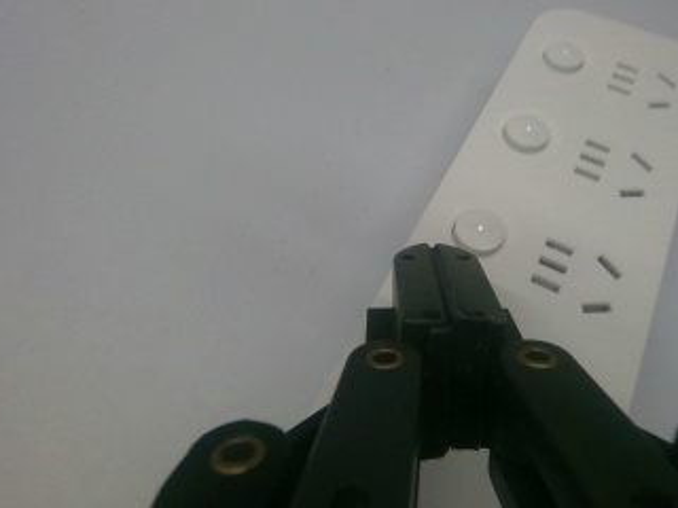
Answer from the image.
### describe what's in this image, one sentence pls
A black gripper with closed jaws is positioned over a white power strip with round buttons and slotted sockets, lying on a plain pale grey surface.

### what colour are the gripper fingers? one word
Black

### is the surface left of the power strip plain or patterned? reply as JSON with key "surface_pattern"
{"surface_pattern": "plain"}

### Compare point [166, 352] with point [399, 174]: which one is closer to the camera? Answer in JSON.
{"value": "point [166, 352]"}

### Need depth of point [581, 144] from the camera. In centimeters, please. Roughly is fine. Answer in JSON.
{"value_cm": 15}

